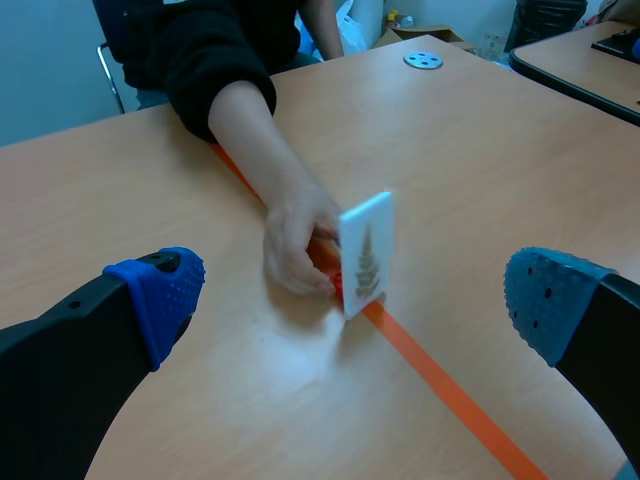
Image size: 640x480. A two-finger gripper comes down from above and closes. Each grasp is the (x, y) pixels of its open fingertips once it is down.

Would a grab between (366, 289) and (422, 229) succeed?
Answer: No

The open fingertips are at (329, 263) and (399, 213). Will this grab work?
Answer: Yes

